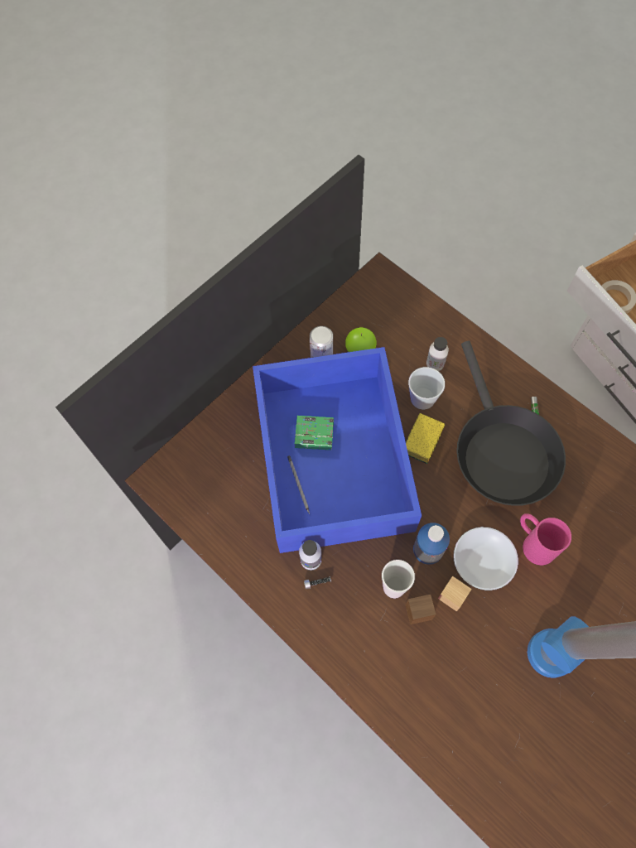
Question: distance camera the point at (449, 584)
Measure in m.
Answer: 1.54 m.

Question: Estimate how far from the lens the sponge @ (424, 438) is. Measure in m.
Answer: 1.69 m.

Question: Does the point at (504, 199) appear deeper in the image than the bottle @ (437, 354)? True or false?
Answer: True.

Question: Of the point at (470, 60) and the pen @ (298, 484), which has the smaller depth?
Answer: The pen @ (298, 484).

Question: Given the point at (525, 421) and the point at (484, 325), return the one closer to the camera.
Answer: The point at (525, 421).

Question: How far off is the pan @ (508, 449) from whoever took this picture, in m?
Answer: 1.70 m.

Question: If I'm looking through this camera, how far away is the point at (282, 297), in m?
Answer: 1.86 m.

